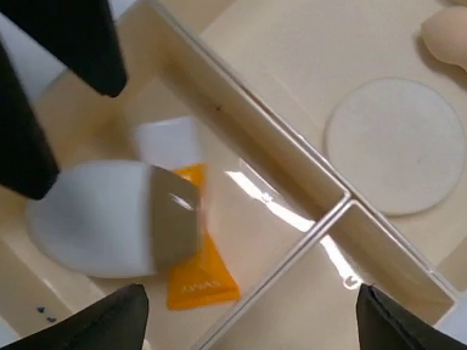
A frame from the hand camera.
Prompt: Viewing this image upside down (turned, not mirrored), which side of the orange white-capped tube at (196, 274) is the round cream puff at (395, 145) on, right or left?
Response: Left.

Prompt: Suppose the round cream puff at (395, 145) is centered in the frame; which way should the camera turn to center the orange white-capped tube at (196, 274) instead, left or right?
Response: Left.

